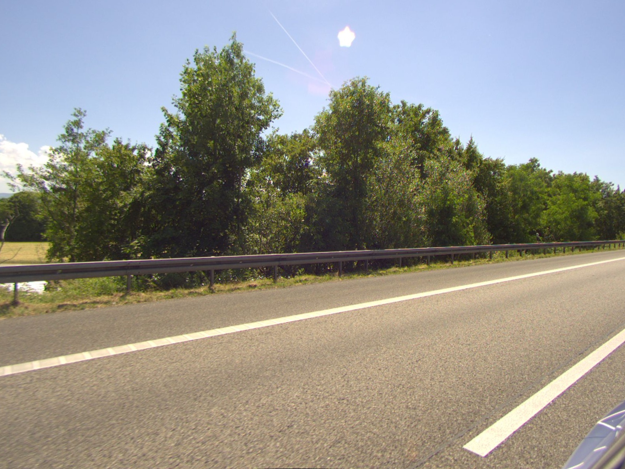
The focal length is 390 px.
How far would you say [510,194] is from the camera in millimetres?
32819

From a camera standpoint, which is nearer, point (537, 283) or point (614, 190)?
point (537, 283)

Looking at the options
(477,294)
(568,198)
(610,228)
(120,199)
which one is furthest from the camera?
(610,228)

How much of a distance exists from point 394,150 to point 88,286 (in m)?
14.4

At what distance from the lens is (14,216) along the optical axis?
53.8 feet

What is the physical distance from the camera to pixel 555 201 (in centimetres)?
3937

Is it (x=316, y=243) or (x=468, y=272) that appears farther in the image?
(x=316, y=243)

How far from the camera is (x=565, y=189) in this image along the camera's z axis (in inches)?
1599

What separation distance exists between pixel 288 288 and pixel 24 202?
12329 mm

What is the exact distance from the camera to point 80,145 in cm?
1705

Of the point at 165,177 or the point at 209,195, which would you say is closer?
the point at 209,195

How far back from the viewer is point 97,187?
17.5m

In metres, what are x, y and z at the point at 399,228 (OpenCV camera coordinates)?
(4.03, -0.26, 18.19)

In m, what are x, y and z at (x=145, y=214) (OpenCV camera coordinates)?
(-7.30, -0.82, 16.72)

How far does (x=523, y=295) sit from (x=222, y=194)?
9.67 meters

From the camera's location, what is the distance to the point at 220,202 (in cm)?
1281

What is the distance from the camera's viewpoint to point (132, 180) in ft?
58.6

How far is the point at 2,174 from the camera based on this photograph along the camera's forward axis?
14.5 meters

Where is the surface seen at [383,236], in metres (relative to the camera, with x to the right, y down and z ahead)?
(3.24, 0.10, 17.98)

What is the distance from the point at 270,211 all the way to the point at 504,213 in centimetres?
2264

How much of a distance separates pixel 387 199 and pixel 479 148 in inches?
575

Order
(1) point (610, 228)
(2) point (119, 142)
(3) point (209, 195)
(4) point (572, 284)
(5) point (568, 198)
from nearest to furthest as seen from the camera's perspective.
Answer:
(4) point (572, 284), (3) point (209, 195), (2) point (119, 142), (5) point (568, 198), (1) point (610, 228)

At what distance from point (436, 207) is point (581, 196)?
1151 inches
